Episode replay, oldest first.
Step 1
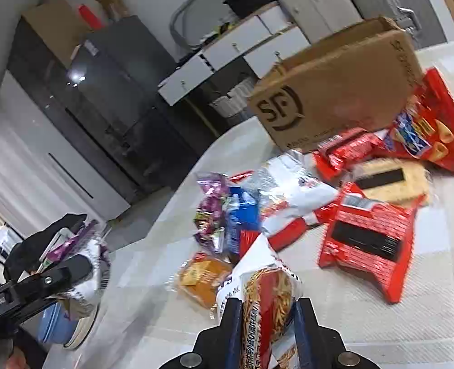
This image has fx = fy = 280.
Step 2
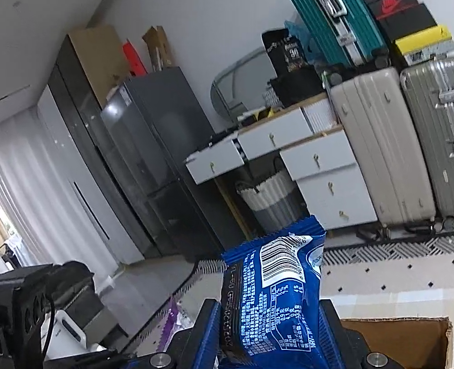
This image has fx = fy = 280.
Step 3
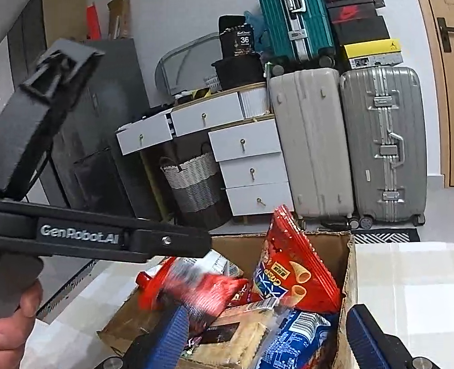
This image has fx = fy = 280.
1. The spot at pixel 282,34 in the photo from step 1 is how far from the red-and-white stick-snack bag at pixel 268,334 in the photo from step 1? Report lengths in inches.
~64.9 inches
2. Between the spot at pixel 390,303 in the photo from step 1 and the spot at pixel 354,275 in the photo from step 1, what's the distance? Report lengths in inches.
~1.6 inches
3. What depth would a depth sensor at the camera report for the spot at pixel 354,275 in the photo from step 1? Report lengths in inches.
~7.4 inches
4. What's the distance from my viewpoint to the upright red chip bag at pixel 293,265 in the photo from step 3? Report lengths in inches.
~8.3 inches
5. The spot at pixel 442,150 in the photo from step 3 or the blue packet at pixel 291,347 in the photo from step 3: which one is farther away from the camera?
the spot at pixel 442,150 in the photo from step 3
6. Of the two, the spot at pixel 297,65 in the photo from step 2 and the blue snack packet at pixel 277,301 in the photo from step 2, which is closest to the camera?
the blue snack packet at pixel 277,301 in the photo from step 2
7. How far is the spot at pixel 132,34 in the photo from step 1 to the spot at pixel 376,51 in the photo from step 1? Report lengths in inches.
~94.6 inches
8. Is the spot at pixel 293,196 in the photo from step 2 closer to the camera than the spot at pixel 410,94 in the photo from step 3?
no
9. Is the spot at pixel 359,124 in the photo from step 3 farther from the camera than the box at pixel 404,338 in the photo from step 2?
yes
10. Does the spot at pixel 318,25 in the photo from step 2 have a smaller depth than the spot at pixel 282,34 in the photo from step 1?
yes
